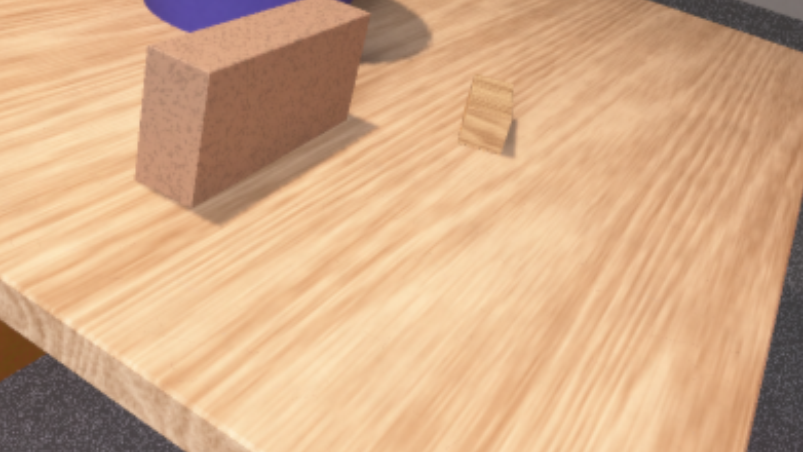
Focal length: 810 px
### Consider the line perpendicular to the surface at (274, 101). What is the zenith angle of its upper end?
90 degrees

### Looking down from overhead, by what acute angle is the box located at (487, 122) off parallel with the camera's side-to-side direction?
82 degrees

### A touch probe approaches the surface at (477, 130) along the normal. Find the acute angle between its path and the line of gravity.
90 degrees

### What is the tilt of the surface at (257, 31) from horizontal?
0 degrees

